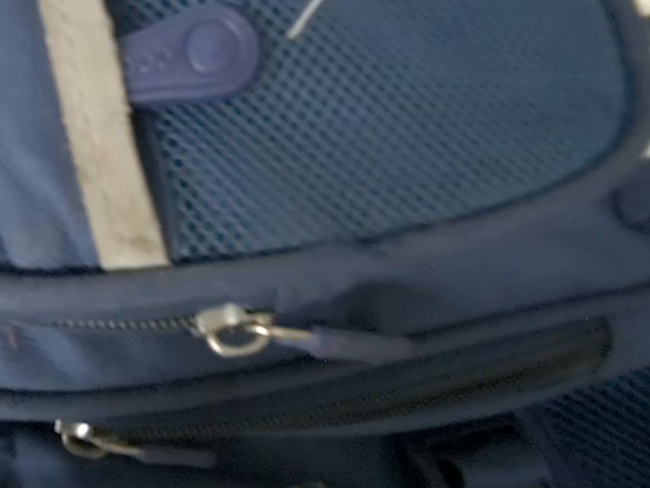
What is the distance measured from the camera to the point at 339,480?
0.131 meters

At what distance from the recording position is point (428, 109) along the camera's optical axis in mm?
89

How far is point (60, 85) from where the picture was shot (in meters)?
0.067

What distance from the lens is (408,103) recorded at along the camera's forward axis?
0.088m

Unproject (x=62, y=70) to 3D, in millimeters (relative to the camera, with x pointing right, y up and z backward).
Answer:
(-38, 24, -67)

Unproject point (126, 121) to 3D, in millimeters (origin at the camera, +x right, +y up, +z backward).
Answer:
(-28, 17, -69)

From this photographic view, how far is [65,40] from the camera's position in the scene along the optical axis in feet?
0.221

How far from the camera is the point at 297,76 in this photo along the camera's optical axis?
0.264 ft

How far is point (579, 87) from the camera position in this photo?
104mm

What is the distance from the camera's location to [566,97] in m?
0.102

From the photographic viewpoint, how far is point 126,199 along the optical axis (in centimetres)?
6.9

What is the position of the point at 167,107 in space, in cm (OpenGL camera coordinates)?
(-2.3, 1.9, -7.2)

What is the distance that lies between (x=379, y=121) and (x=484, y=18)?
3.0 centimetres
